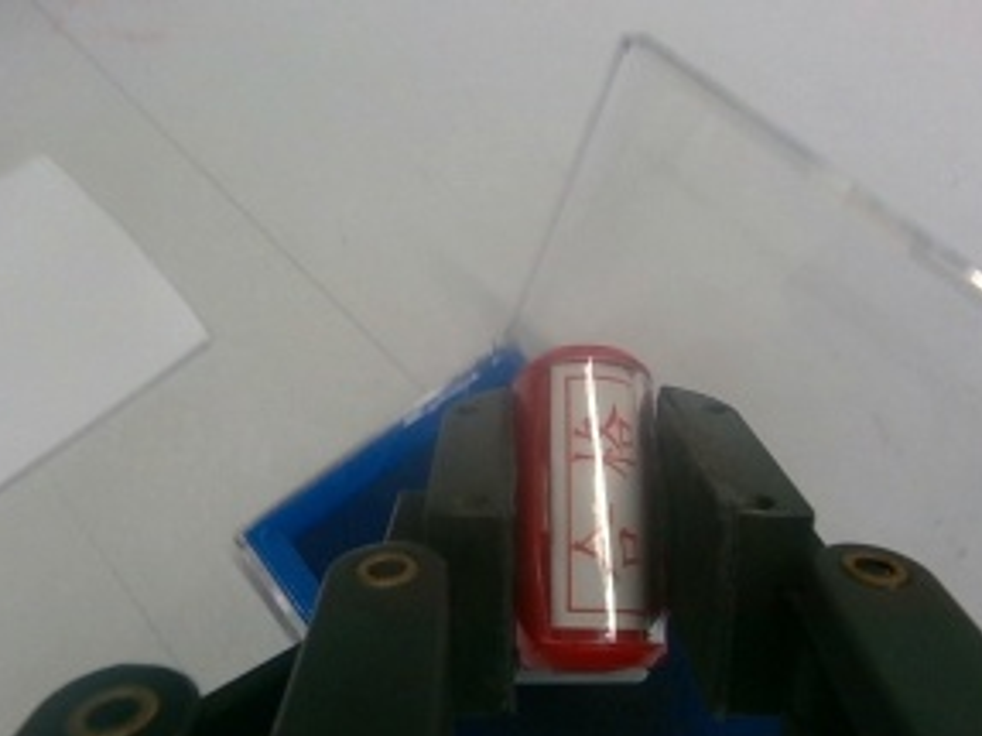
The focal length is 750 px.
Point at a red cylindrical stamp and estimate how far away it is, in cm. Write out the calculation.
Pixel: (586, 611)
Edges: (586, 347), (590, 668)
Apparent span = sqrt((590 - 586)^2 + (668 - 347)^2) = 321 px
Real span ≈ 3.9 cm
Distance from the camera = focal length * real span / apparent span = 750 * 3.9 / 321 = 9.1 cm
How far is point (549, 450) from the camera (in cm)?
9.2
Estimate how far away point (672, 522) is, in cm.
8.8
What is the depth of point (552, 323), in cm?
22.3
